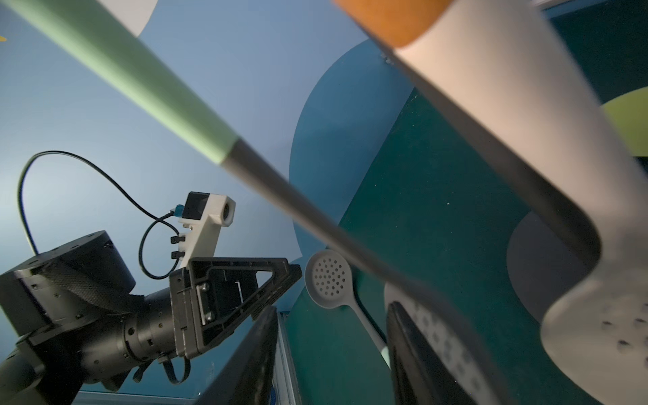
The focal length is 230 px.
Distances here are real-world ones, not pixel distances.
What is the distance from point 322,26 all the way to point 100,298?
1.720 feet

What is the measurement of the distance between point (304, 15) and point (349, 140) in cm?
25.7

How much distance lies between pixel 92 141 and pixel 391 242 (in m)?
0.556

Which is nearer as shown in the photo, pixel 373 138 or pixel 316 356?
pixel 316 356

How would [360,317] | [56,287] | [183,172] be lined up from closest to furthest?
[56,287] → [360,317] → [183,172]

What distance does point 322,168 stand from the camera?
550 mm

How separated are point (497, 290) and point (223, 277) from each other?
0.288 m

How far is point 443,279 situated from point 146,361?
33.8cm

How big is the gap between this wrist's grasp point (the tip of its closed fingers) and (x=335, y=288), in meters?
0.367

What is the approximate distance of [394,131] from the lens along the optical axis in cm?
52.7

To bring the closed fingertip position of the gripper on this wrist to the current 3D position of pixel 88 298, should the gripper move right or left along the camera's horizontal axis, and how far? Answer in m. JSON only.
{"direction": "left", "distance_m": 0.197}

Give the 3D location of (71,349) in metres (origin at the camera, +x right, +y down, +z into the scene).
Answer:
(-0.218, 0.129, 0.195)

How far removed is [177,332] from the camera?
0.182 meters

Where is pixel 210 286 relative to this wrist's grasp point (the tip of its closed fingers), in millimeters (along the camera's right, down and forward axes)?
(-100, 24, 94)

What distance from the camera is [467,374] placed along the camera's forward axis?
0.062m

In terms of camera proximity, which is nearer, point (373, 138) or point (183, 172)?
point (183, 172)

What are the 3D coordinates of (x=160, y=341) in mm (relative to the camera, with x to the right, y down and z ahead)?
(-147, 126, 201)

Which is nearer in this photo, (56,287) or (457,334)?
(56,287)

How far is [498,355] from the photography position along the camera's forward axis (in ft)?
0.747

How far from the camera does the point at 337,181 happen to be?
570 millimetres

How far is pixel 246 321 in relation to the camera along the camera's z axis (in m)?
0.083

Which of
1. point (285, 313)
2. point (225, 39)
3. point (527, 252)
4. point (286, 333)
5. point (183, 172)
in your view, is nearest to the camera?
point (527, 252)

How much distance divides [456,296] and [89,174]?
63.0 centimetres

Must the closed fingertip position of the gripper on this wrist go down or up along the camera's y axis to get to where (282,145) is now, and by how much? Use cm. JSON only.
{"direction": "up", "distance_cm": 14.3}

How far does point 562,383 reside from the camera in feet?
0.622

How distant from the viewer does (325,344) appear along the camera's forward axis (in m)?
0.426

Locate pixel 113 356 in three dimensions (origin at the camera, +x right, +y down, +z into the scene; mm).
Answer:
(-186, 138, 200)
